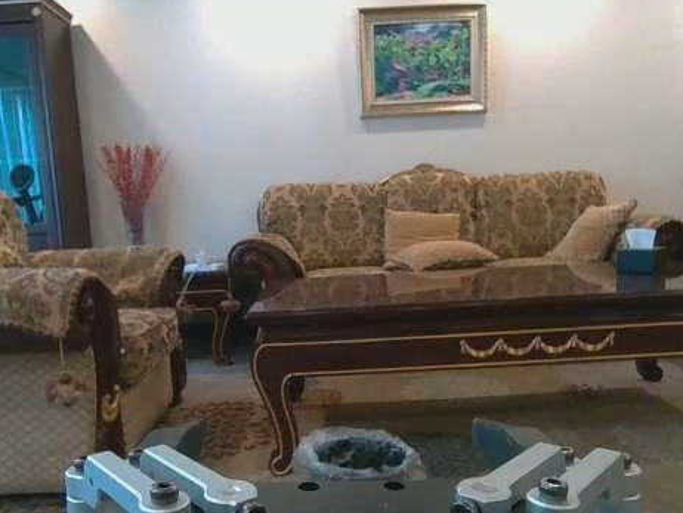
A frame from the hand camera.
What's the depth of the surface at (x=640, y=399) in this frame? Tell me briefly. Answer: Along the camera's viewing axis, the surface at (x=640, y=399) is 2.281 m out.
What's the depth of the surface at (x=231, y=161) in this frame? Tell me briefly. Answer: Along the camera's viewing axis, the surface at (x=231, y=161) is 3.772 m out.
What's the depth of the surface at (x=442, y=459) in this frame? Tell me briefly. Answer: Along the camera's viewing axis, the surface at (x=442, y=459) is 1.818 m out.
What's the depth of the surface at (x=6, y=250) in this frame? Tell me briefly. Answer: Along the camera's viewing axis, the surface at (x=6, y=250) is 2.050 m out.
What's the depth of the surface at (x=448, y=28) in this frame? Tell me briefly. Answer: Along the camera's viewing axis, the surface at (x=448, y=28) is 3.774 m out.
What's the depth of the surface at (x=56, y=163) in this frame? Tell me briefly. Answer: Along the camera's viewing axis, the surface at (x=56, y=163) is 3.359 m out.
